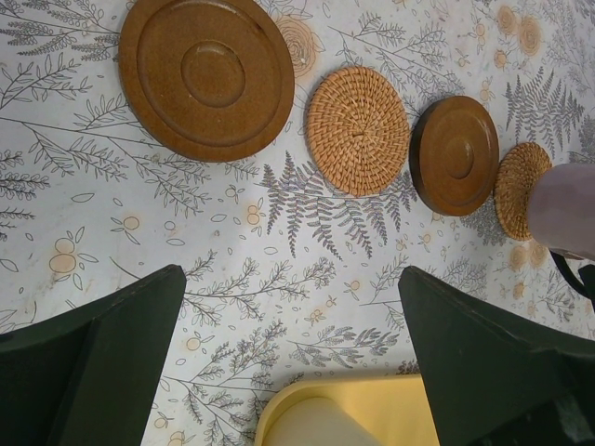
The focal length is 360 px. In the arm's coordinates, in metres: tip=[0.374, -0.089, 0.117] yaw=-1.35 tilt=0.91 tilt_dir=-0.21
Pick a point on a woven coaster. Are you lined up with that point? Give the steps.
Woven coaster: pixel (525, 163)
Where the gripper would land if it went straight down: (217, 245)
Offset right in the image ≈ 0.336 m
Offset up in the image ≈ 0.073 m
Image right, in the arm's axes = (cos(yaw), sin(yaw)) = (cos(-1.35), sin(-1.35)) = (0.219, -0.976)
Image up, in the arm's axes = (-sin(yaw), cos(yaw)) = (0.976, 0.219)
Move = offset right × image right + offset up × image up = 0.336 × (0.219, -0.976) + 0.073 × (0.976, 0.219) = (0.145, -0.312) m
New position = tip + move = (0.374, -0.089) + (0.145, -0.312) = (0.519, -0.401) m
Length of the move = √(0.145² + (-0.312)²) = 0.344 m
Lined up (within 0.02 m)? 0.344 ≥ 0.02, so no
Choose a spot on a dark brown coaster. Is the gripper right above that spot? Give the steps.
Dark brown coaster: pixel (456, 152)
Where the gripper would land if it went straight down: (217, 245)
Offset right in the image ≈ 0.222 m
Offset up in the image ≈ 0.075 m
Image right, in the arm's axes = (cos(yaw), sin(yaw)) = (cos(-1.35), sin(-1.35)) = (0.219, -0.976)
Image up, in the arm's axes = (-sin(yaw), cos(yaw)) = (0.976, 0.219)
Move = offset right × image right + offset up × image up = 0.222 × (0.219, -0.976) + 0.075 × (0.976, 0.219) = (0.122, -0.200) m
New position = tip + move = (0.374, -0.089) + (0.122, -0.200) = (0.496, -0.289) m
Length of the move = √(0.122² + (-0.200)²) = 0.234 m
Lined up (within 0.02 m)? 0.234 ≥ 0.02, so no
